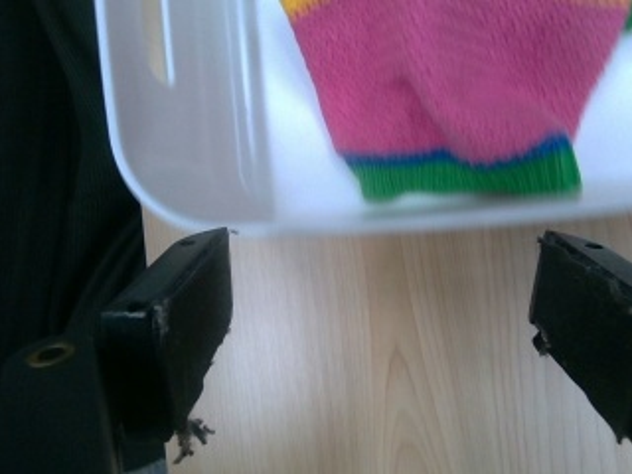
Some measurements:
Question: Tell me the distance from the viewpoint to the spot at pixel (342,407). Use mm.
Answer: 221mm

Question: Between the spot at pixel (449,234) and the spot at pixel (251,139), how far is it in mm?
Answer: 115mm

Question: Tell me how far it is between the spot at pixel (342,407) and the spot at pixel (380,158). Use mm.
Answer: 128mm

Question: What's the distance to the spot at pixel (469,155) from the camera position in mm?
Answer: 177mm

Question: The spot at pixel (469,155) from the spot at pixel (241,62), distance in mm?
Answer: 131mm

Question: camera to the spot at pixel (609,157) distance pls
Use mm.
Answer: 204mm

Question: What's the camera's distance to the spot at pixel (380,158) in mm?
Answer: 207mm

